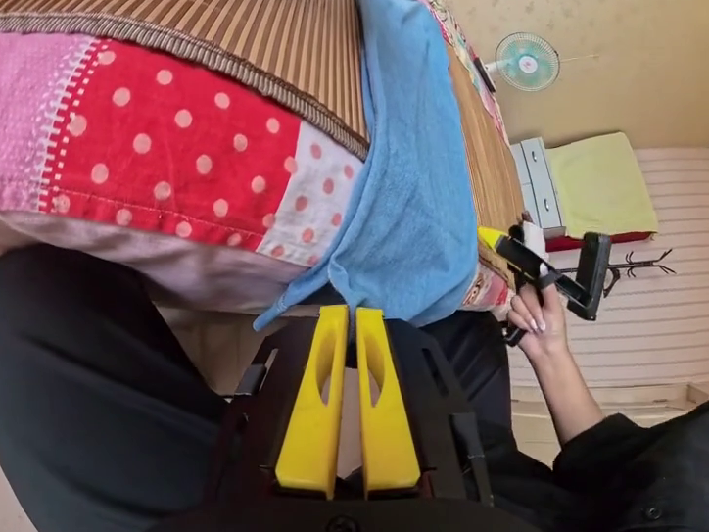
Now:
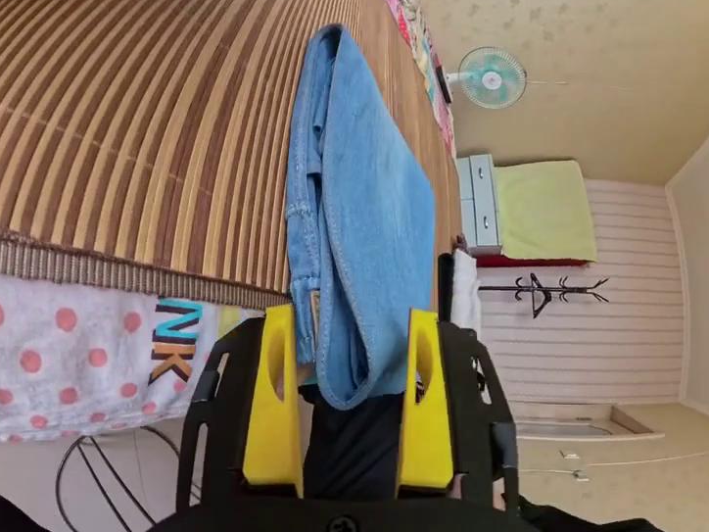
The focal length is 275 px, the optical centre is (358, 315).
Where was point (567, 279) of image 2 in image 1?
[633, 254]
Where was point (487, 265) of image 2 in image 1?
[553, 248]
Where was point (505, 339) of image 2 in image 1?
[580, 323]
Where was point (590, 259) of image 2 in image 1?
[653, 230]
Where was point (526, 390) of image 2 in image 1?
[604, 375]
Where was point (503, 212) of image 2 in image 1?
[562, 192]
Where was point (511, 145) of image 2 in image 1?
[559, 125]
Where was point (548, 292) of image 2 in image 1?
[616, 269]
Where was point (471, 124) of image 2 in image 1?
[517, 110]
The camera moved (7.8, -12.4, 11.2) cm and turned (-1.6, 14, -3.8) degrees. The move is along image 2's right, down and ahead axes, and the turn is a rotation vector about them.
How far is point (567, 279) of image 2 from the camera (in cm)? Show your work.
In image 1: (633, 254)
Lens distortion: too large to triangulate
Depth ≈ 239.6 cm
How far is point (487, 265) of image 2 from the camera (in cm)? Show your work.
In image 1: (553, 248)
Lens distortion: too large to triangulate
Depth ≈ 272.7 cm
